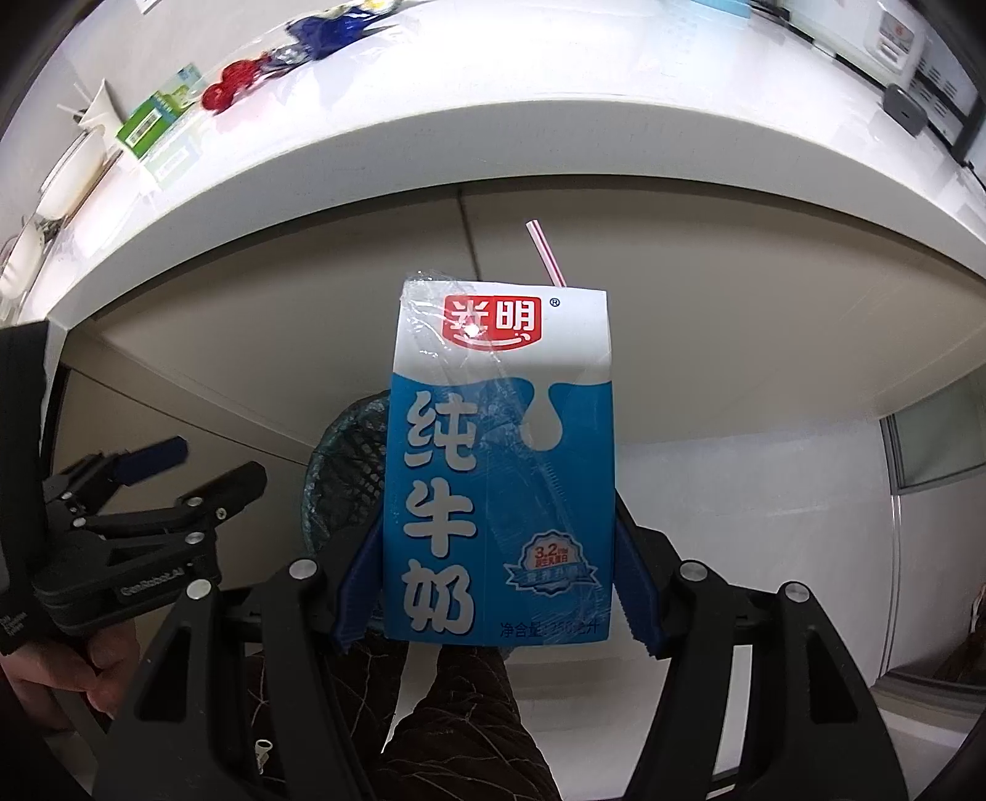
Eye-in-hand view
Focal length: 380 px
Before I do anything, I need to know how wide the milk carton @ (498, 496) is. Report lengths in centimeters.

About 6.1 centimeters.

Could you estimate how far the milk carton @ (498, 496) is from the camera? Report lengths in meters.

About 0.096 meters.

